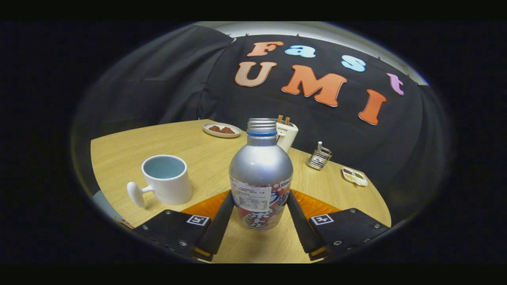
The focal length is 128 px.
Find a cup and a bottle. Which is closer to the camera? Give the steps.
Cup: at (168, 184), depth ≈ 13.8 cm
Bottle: at (261, 173), depth ≈ 10.6 cm
Depths: 10.6 < 13.8
Closer: bottle
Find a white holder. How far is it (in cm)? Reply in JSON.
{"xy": [287, 135], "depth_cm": 51.5}
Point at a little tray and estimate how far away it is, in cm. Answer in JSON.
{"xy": [355, 176], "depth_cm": 46.6}
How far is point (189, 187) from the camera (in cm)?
18.9
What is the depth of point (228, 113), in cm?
97.7
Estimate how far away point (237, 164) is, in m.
0.116
